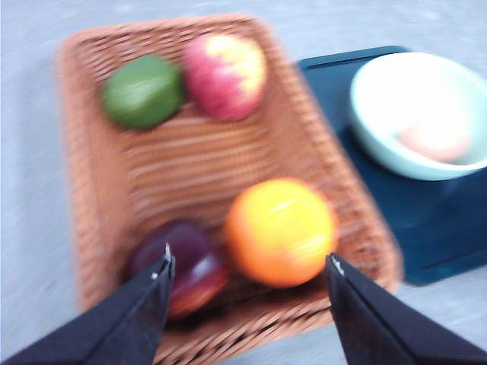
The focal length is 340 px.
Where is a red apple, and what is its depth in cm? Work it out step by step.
Location: (225, 70)
Endpoints: (224, 35), (224, 120)
Size in the image = 120 - 35 = 85 px
True size ≈ 7.6 cm
Distance = focal length × true size / size in the image = 340 × 7.6 / 85 = 30.4 cm
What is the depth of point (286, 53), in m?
0.42
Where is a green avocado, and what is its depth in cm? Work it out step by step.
Location: (144, 91)
Endpoints: (107, 114), (180, 72)
Size in the image = √((180 - 107)² + (114 - 72)²) = 84 px
True size ≈ 7.5 cm
Distance = focal length × true size / size in the image = 340 × 7.5 / 84 = 30.4 cm
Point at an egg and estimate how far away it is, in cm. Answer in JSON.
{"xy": [444, 142], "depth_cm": 34.1}
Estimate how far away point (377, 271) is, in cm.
23.2
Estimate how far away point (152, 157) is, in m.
0.32
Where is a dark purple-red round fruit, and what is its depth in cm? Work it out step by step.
Location: (202, 273)
Endpoints: (148, 234), (210, 299)
Size in the image = √((210 - 148)² + (299 - 234)²) = 90 px
True size ≈ 5.7 cm
Distance = focal length × true size / size in the image = 340 × 5.7 / 90 = 21.5 cm
